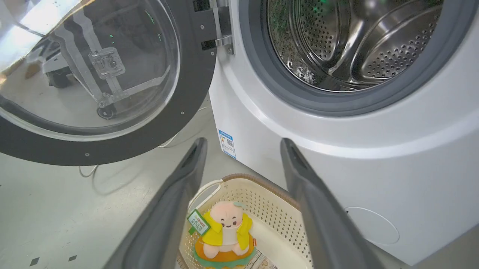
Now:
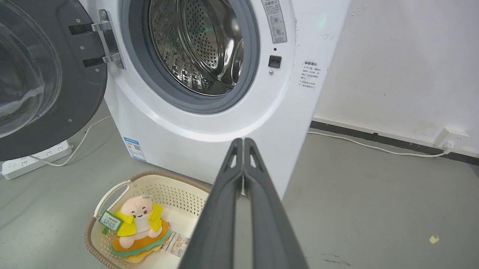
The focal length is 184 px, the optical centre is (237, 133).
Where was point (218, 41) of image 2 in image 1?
[341, 24]
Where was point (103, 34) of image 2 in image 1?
[218, 11]
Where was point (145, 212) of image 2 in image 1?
[234, 223]
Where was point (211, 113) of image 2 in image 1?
[338, 115]
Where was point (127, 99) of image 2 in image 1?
[231, 90]
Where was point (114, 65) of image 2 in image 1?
[224, 50]
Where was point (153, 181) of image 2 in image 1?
[244, 185]
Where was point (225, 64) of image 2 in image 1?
[343, 55]
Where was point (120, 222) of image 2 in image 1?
[208, 227]
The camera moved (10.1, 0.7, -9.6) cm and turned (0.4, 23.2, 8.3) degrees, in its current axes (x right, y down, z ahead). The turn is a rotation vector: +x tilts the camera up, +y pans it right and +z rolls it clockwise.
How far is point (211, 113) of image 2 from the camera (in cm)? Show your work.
In image 1: (338, 115)
Lens distortion: small
Without the rotation = (338, 115) rotated by (-0.4, -23.2, -8.3) degrees = (252, 111)
Disparity in x = 252 - 211 = 41 px
Pixels from centre = 252 - 237 = 15 px
Depth = (focal length · move right - pixels from centre · move ahead) / disparity = (184 · 10.1 - 15 · (-9.6)) / 41 = (1858.4 - (-144)) / 41 = 2002.4 / 41 = 48.8 cm
